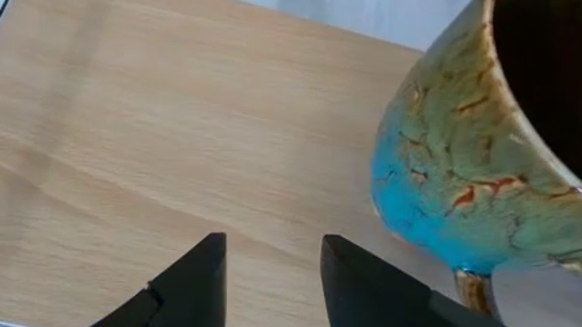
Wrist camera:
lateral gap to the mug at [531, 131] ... right: 5.4 centimeters
